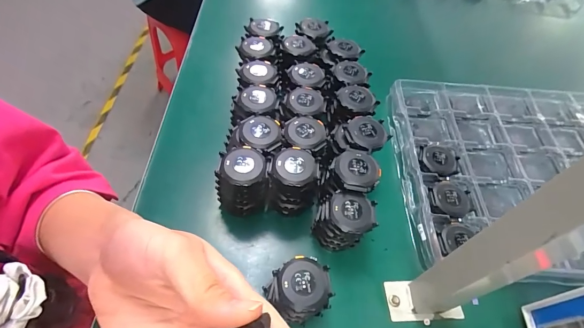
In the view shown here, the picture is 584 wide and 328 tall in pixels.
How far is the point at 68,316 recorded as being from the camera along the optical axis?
236 mm

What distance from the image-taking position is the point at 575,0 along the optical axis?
76.7 centimetres

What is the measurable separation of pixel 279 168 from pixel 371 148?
111mm

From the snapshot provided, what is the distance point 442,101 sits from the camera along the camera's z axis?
525 mm

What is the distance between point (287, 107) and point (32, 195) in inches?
10.47

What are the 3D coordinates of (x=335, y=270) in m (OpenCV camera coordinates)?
(0.049, 0.120, 0.359)

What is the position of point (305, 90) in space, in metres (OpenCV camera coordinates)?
(0.017, -0.095, 0.407)

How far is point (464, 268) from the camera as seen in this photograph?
0.819 ft

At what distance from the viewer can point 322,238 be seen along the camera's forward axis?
1.179ft

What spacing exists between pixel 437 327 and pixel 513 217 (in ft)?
0.61

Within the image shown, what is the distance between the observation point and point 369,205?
1.096 feet

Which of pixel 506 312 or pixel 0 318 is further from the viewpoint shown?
pixel 506 312

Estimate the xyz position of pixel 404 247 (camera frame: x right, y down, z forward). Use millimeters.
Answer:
(130, 97, 371)

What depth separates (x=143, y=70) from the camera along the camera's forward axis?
4.995ft

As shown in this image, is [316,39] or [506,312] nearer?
[506,312]

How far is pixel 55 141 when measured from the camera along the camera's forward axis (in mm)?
287

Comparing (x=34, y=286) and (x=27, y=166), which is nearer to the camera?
(x=34, y=286)

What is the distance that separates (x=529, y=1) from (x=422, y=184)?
65.9 centimetres

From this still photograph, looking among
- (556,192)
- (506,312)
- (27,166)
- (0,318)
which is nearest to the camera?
(556,192)

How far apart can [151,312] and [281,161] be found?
199mm

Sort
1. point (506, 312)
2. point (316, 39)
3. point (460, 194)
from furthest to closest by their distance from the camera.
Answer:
point (316, 39) > point (460, 194) > point (506, 312)

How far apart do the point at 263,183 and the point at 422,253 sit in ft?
0.65

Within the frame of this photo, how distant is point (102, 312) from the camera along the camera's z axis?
171mm
